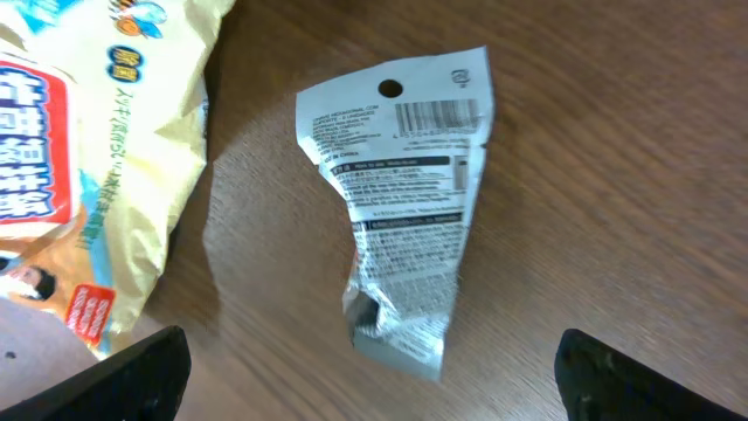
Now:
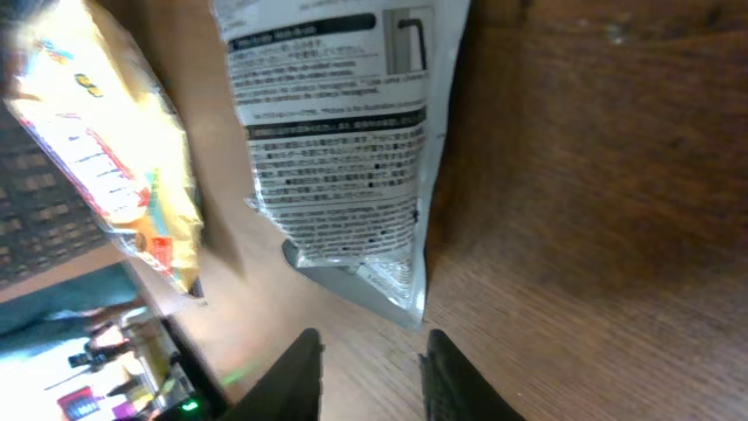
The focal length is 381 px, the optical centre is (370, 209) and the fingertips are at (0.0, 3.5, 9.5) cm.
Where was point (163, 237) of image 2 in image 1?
[98, 287]
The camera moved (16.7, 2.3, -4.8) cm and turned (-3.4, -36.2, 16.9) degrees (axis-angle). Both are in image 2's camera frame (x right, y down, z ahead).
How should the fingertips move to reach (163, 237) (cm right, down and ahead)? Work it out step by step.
Match in image 1: (98, 287)
Lens distortion: small
Corrected for the turn = (98, 287) rotated by (3.4, 36.2, -16.9) degrees = (397, 282)
Disparity in x = 397 - 163 = 234 px
Pixels from centre = 397 - 370 = 27 px
Depth = (focal length * move right - pixels from centre * move ahead) / disparity = (381 * 16.7 - 27 * (-4.8)) / 234 = (6362.7 - (-129.6)) / 234 = 6492.3 / 234 = 27.7 cm
Right of the camera: about -15.2 cm
Down from the camera: about 2.1 cm
Offset = (right, down, depth) - fingertips = (-15.2, 2.1, 27.7) - (0.0, 3.5, 9.5) = (-15.2, -1.4, 18.2) cm
Between the fingers? no
